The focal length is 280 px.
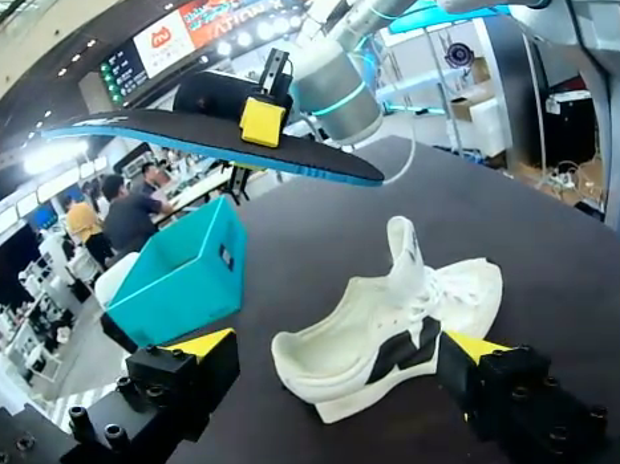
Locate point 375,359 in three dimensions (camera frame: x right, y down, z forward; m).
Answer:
(0.060, 0.124, 0.245)

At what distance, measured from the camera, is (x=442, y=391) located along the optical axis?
24.8 centimetres

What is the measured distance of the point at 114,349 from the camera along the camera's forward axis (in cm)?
116.4

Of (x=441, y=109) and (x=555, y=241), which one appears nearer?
(x=555, y=241)

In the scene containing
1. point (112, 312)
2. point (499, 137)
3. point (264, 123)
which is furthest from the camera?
point (499, 137)

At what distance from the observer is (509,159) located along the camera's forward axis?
5.714 ft

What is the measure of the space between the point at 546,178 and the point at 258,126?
2.199 metres

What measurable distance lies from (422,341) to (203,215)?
729 millimetres

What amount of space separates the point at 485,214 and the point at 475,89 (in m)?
1.996

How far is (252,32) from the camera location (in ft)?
16.298

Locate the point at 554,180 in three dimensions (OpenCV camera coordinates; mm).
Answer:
(1713, -364, 1404)

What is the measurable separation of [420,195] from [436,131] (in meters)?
3.130

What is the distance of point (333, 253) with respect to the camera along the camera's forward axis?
1.849ft

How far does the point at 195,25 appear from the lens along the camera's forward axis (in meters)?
4.601

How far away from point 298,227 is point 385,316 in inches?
19.77

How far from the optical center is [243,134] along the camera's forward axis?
0.152m

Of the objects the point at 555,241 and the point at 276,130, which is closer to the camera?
the point at 276,130

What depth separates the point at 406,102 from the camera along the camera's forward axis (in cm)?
456.1

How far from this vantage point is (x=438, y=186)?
600 millimetres

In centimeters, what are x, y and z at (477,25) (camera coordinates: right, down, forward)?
(107.0, -139.2, 124.0)

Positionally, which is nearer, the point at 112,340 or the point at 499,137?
the point at 112,340

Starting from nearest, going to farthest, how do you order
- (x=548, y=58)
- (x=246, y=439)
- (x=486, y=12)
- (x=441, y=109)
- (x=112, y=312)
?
1. (x=246, y=439)
2. (x=112, y=312)
3. (x=486, y=12)
4. (x=548, y=58)
5. (x=441, y=109)

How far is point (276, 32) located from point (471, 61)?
457.6 centimetres
